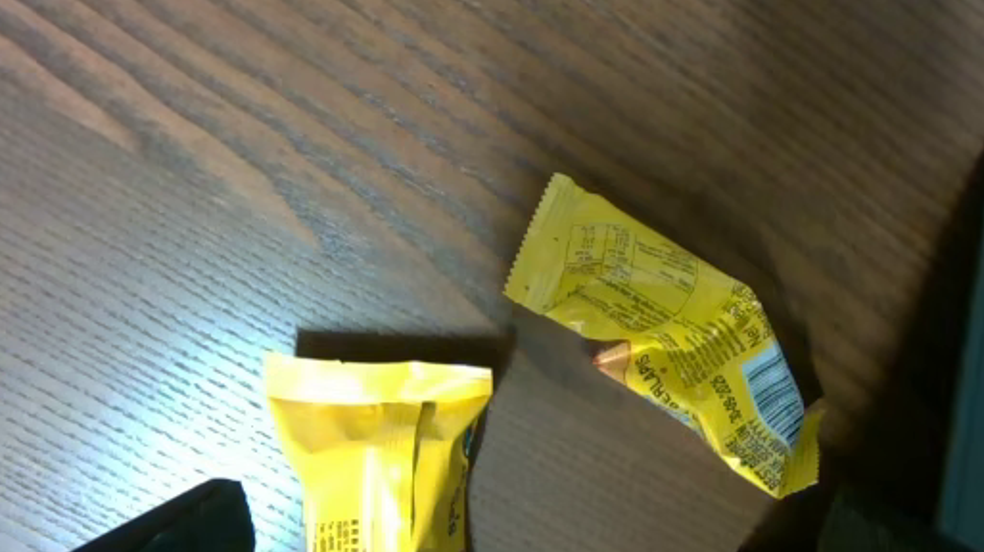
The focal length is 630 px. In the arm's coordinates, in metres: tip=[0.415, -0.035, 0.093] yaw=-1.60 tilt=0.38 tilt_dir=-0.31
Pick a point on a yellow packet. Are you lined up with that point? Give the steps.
Yellow packet: pixel (607, 276)
Spot straight below the gripper: (495, 384)
Gap right in the picture ≈ 0.027 m
Gap up in the picture ≈ 0.033 m
Picture right, in the arm's axes = (cos(yaw), sin(yaw)) = (cos(-1.60), sin(-1.60)) = (-0.029, -1.000)
Picture up, in the arm's axes = (-sin(yaw), cos(yaw)) = (1.000, -0.029)
Move = gap right × picture right + gap up × picture up = 0.027 × (-0.029, -1.000) + 0.033 × (1.000, -0.029) = (0.032, -0.028) m
Goal = tip + move = (0.415, -0.035) + (0.032, -0.028) = (0.447, -0.063) m
Length of the move = √(0.032² + (-0.028)²) = 0.043 m
Lined up (within 0.02 m)? 0.043 ≥ 0.02, so no
